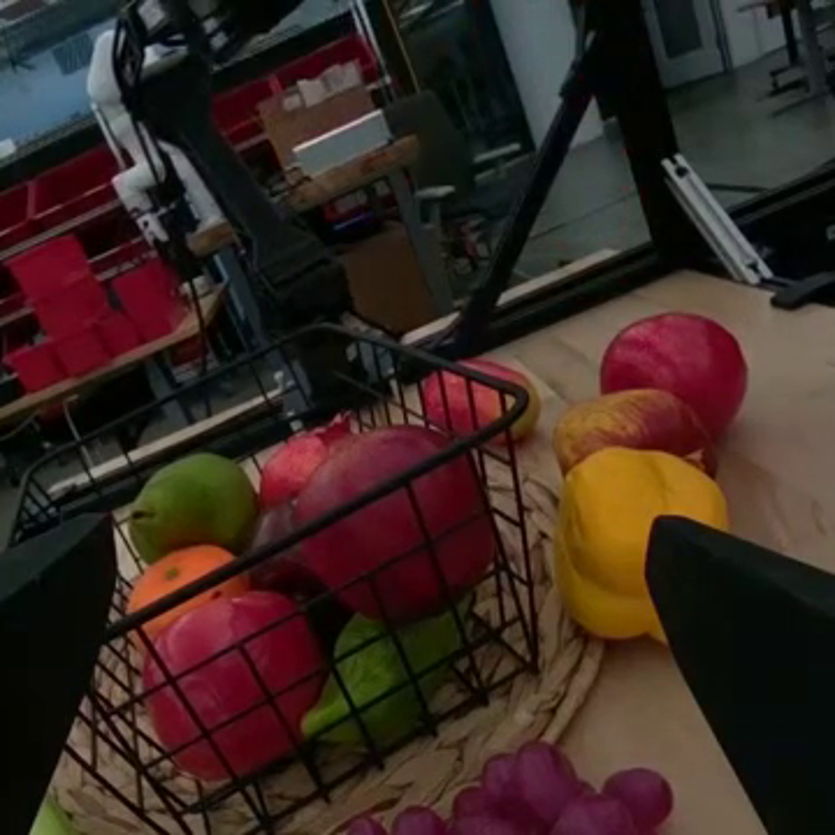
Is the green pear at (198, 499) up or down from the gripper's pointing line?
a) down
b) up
a) down
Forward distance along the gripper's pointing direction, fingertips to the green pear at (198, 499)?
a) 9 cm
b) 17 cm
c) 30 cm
c) 30 cm
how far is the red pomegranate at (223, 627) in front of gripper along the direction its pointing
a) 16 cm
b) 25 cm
a) 16 cm
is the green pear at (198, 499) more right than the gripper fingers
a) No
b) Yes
a) No
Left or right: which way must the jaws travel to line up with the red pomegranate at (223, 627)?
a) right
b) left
b) left
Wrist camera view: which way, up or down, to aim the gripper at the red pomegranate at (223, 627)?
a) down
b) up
a) down
